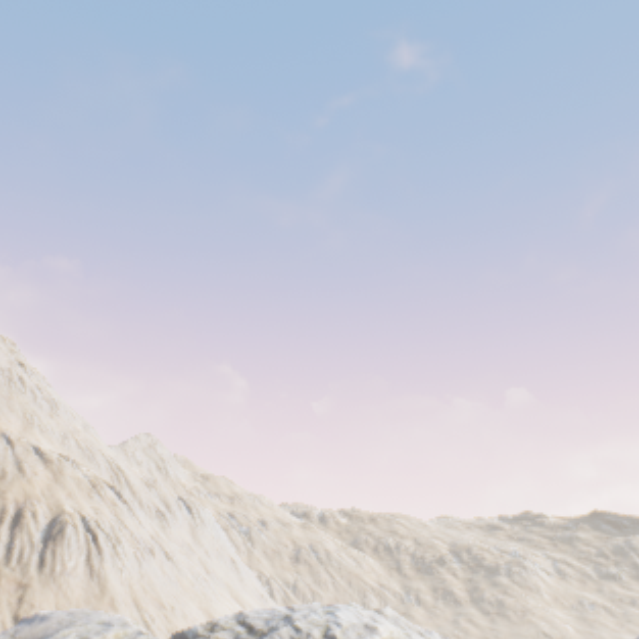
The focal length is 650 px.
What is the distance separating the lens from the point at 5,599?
162 feet

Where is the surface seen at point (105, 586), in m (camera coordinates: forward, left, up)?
(55.46, 18.20, -22.46)

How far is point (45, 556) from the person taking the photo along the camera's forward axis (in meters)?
55.1

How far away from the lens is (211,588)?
7489 cm

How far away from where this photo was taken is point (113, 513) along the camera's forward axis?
69332 millimetres

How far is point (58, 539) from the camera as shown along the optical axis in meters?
57.1

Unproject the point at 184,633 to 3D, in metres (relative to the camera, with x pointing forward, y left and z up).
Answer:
(34.49, 7.11, -16.31)

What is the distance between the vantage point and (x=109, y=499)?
71.8 m

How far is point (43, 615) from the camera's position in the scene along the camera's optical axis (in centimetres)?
3506

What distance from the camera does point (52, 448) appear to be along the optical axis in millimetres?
78977

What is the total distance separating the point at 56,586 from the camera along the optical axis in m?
52.7

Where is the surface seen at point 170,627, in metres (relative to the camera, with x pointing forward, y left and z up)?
(56.16, 12.79, -26.06)
